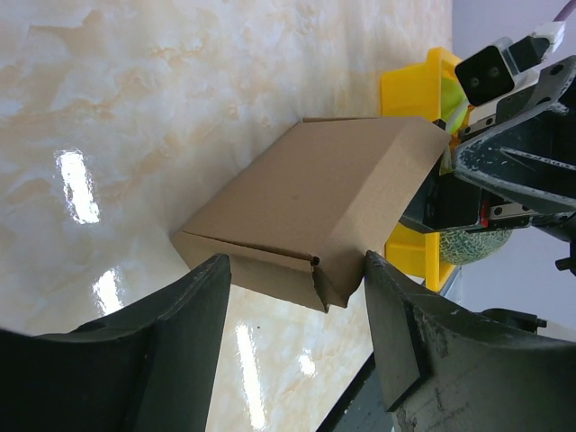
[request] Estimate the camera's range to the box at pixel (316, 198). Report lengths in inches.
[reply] 6.2 inches
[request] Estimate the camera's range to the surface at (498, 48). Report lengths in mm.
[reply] 272 millimetres
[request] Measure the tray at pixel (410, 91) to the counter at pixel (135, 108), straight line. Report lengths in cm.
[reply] 27.6 centimetres
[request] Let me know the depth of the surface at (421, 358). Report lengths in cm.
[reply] 7.8 centimetres
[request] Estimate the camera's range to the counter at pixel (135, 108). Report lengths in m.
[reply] 0.156 metres
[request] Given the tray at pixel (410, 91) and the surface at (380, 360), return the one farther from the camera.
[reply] the tray at pixel (410, 91)
